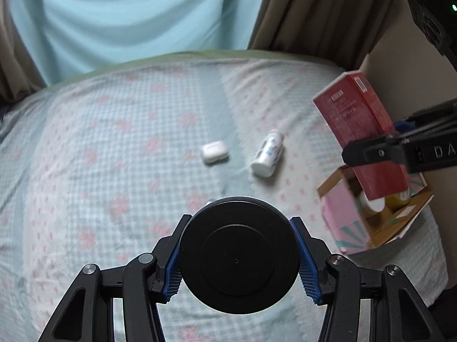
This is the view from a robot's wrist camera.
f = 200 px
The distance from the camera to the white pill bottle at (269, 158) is 41 centimeters.
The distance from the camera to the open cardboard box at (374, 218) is 42 centimeters.
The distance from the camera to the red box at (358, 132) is 15 centimeters.
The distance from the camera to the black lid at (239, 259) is 7 centimeters.
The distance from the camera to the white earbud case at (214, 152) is 43 centimeters.
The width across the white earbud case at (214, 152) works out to 6 centimeters.
